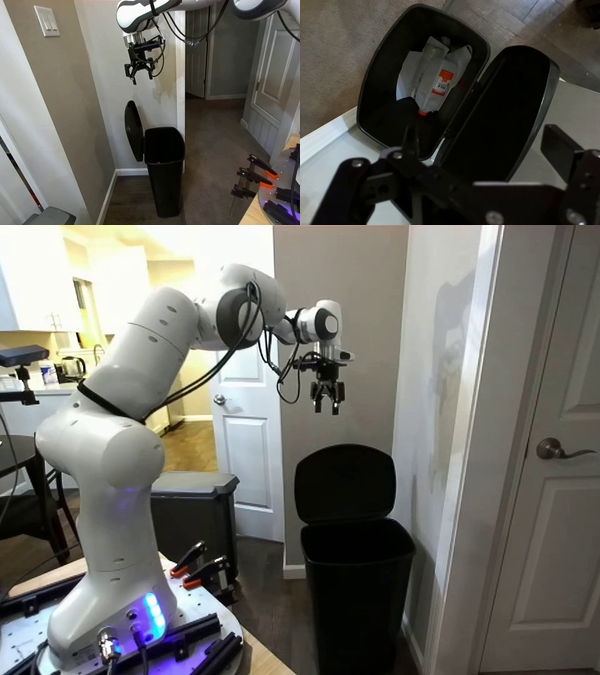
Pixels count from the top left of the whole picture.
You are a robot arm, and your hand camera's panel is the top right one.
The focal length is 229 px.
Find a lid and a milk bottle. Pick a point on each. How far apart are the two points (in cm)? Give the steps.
Lid: at (497, 116), depth ≈ 49.3 cm
Milk bottle: at (437, 84), depth ≈ 90.5 cm
Difference in the image plane ≈ 17.7 cm
Depth difference = 90.5 − 49.3 = 41.2 cm
Straight-line distance = √(difference in the image plane² + depth difference²) = √(17.7² + 41.2²) = 44.8 cm
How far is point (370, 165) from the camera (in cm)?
11.1
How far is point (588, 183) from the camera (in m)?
0.089
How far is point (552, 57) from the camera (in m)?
1.121
